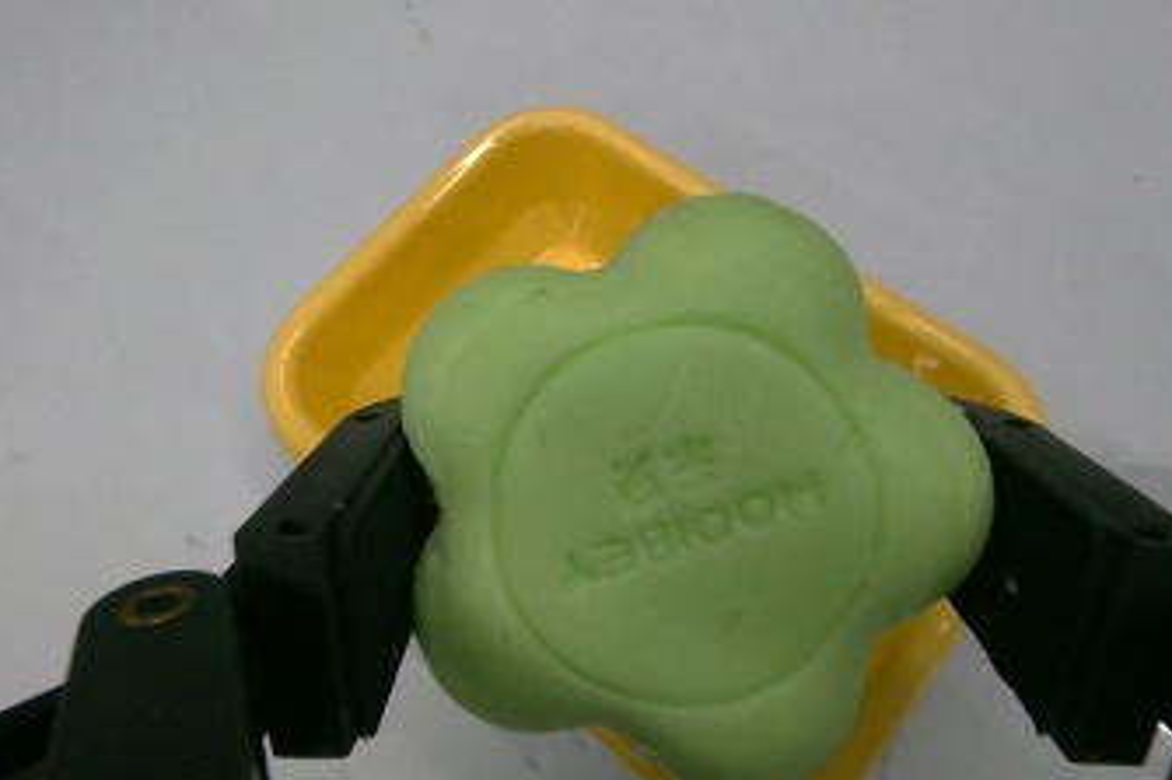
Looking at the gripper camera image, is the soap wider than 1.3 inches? yes
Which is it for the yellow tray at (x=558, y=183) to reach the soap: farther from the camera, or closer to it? closer
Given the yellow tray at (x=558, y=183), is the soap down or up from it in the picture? down
